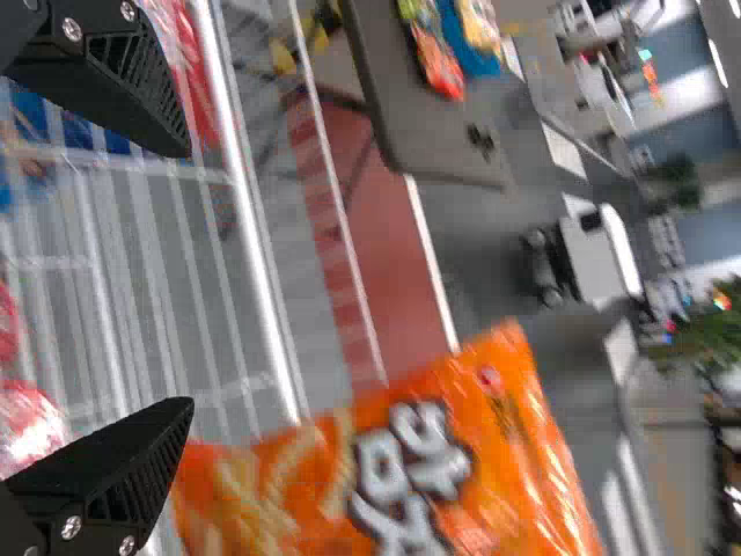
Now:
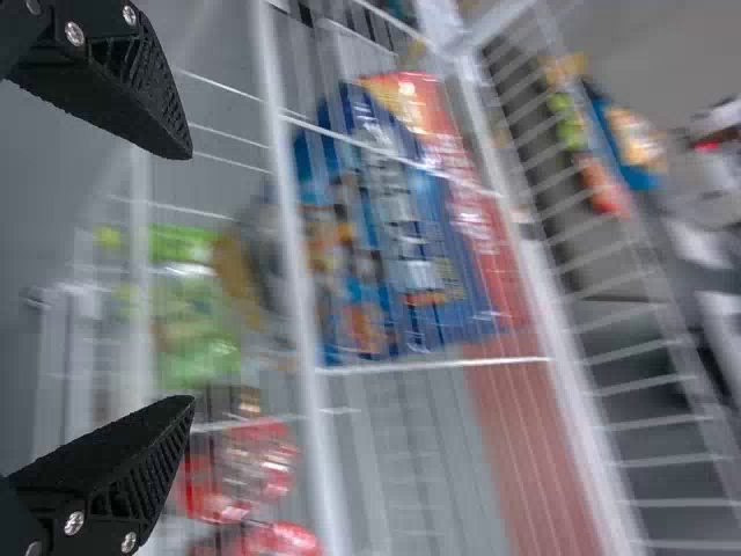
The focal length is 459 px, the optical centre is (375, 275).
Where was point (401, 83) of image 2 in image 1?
out of view
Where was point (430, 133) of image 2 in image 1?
out of view
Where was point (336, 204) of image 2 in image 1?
out of view
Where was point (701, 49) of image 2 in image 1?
out of view
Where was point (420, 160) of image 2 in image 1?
out of view
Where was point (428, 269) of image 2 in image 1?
hidden
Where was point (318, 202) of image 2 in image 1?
out of view
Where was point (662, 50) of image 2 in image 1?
out of view
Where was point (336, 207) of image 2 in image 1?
out of view
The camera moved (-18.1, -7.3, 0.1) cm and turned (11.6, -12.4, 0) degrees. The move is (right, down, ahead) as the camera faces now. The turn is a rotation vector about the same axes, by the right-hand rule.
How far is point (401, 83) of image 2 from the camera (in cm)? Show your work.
Match in image 1: out of view, so can't triangulate
Depth by eye ≈ 44.5 cm
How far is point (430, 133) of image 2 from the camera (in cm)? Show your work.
Match in image 1: out of view, so can't triangulate
Depth by eye ≈ 43.7 cm
